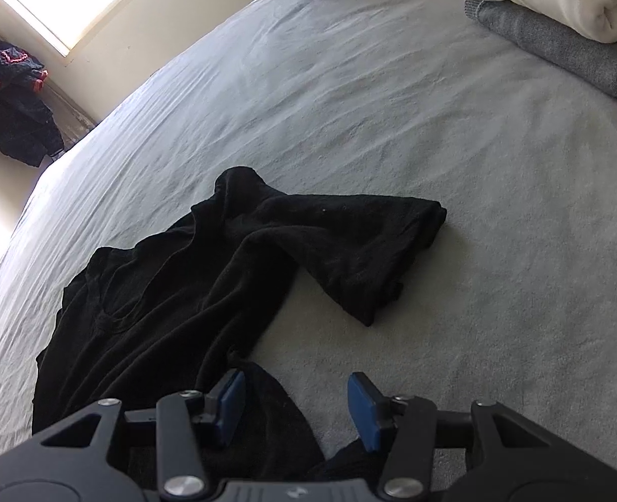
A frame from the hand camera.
- distance from camera to the dark jacket at (5, 100): 165.1 cm
- the surface at (300, 380)/the surface at (0, 291) closer to camera: the surface at (300, 380)
- the surface at (349, 454) or the surface at (480, 80) in front: the surface at (349, 454)
